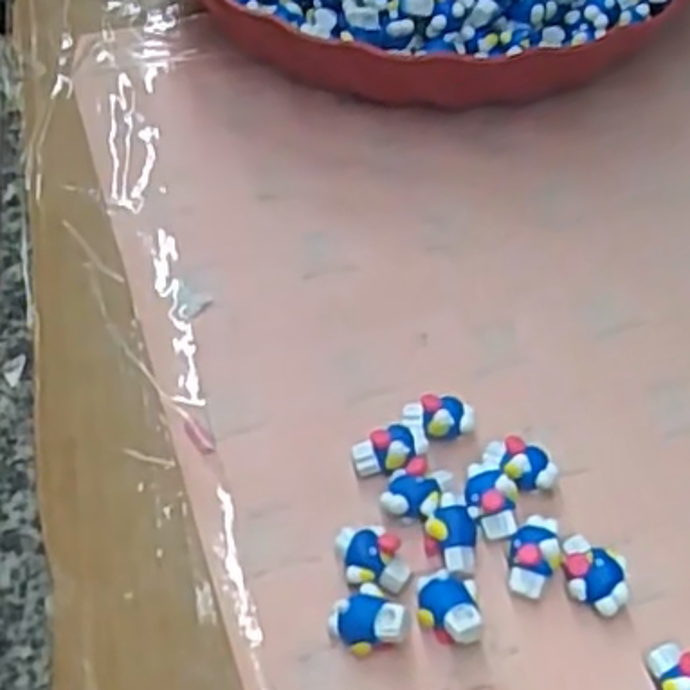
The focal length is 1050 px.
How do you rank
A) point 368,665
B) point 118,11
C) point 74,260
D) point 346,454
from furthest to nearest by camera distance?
point 118,11
point 74,260
point 346,454
point 368,665

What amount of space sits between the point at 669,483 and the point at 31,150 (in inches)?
10.33

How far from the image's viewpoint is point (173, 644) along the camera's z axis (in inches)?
11.30

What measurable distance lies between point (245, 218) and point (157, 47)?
110 millimetres

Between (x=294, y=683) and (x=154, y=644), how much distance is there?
39 millimetres

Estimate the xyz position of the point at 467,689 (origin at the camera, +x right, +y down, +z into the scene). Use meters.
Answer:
(0.032, 0.089, 0.281)

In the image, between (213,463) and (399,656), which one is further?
(213,463)

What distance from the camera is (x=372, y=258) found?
366 mm

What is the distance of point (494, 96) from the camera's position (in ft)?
1.31

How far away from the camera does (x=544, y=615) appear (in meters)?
0.29

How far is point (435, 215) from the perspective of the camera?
1.242 feet

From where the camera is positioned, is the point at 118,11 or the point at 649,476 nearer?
the point at 649,476

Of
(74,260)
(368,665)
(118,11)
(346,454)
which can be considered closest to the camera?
(368,665)

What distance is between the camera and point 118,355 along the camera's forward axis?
0.34 m

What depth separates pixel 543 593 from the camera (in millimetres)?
292

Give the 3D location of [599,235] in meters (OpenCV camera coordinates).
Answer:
(0.091, -0.040, 0.375)

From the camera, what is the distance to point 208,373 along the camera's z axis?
338 millimetres

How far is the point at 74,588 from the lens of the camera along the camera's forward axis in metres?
0.30

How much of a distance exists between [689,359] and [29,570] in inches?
8.50

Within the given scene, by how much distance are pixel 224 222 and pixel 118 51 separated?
113mm

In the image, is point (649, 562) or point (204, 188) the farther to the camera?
point (204, 188)

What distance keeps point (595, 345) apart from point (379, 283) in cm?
7.5

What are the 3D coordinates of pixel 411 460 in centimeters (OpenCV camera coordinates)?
(1.9, 3.3, 30.7)
